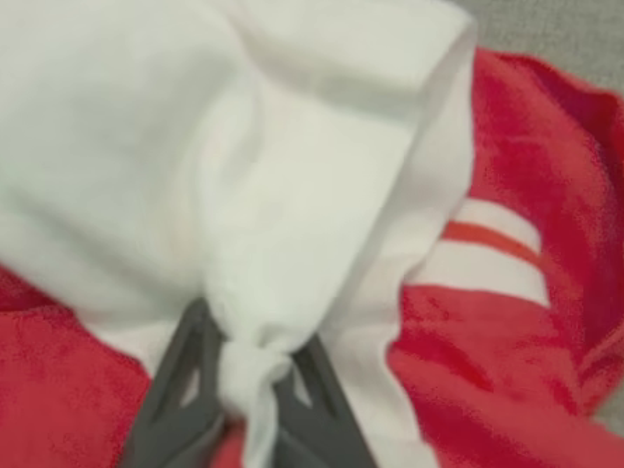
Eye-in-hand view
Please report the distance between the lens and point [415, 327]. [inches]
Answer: approx. 3.9in
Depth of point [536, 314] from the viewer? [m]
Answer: approx. 0.106m
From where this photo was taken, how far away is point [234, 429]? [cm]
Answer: approx. 7.6cm
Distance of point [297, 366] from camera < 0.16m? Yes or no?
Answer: yes
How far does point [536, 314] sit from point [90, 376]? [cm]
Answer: approx. 6.6cm
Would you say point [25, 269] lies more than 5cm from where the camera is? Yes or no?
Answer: yes
